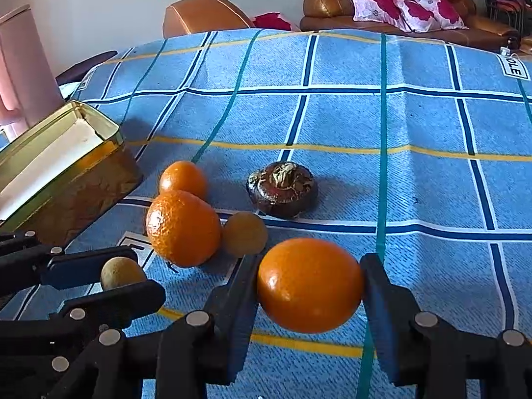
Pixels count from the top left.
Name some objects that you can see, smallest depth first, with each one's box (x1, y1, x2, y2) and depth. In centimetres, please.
1. dark brown water chestnut: [246, 161, 318, 219]; 18.4 cm
2. black chair: [56, 50, 118, 86]; 152.1 cm
3. pink and white pillow: [252, 12, 300, 31]; 179.3 cm

